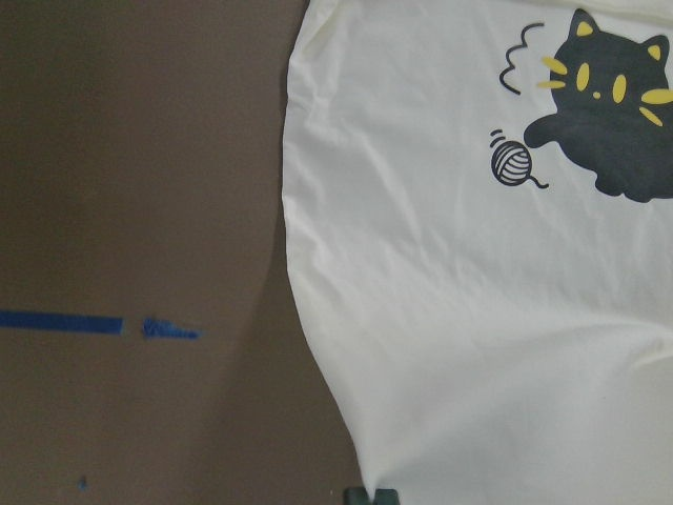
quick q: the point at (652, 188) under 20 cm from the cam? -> No.
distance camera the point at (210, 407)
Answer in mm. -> 317 mm.
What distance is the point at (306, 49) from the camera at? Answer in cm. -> 31 cm.
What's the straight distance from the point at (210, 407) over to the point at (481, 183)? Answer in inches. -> 9 in.
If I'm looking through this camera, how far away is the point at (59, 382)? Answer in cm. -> 30 cm.
